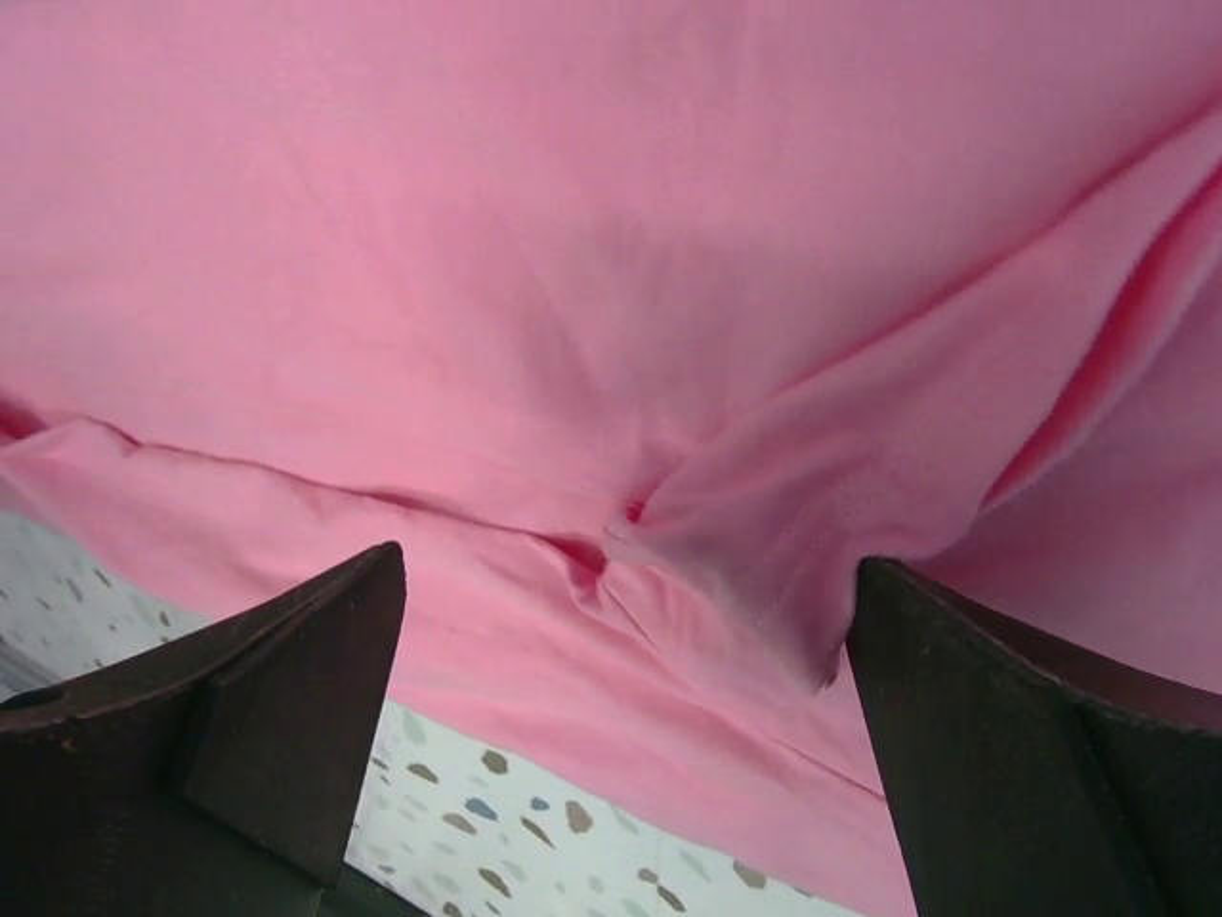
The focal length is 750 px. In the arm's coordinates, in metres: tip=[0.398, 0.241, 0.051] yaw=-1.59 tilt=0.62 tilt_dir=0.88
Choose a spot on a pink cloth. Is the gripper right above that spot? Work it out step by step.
Pink cloth: at (631, 516)
Going straight down, the gripper lands at: (661, 516)
Offset right in the image ≈ -0.016 m
Offset up in the image ≈ -0.012 m
Image right, in the arm's axes = (cos(yaw), sin(yaw)) = (cos(-1.59), sin(-1.59)) = (-0.019, -1.000)
Image up, in the arm's axes = (-sin(yaw), cos(yaw)) = (1.000, -0.019)
Move = offset right * image right + offset up * image up = -0.016 * (-0.019, -1.000) + (-0.012) * (1.000, -0.019) = (-0.012, 0.016) m
New position = tip + move = (0.398, 0.241) + (-0.012, 0.016) = (0.386, 0.257) m
Distance to move = sqrt((-0.012)^2 + 0.016^2) = 0.02000 m
Lined up (within 0.02 m)? 0.02000 >= 0.02, so no
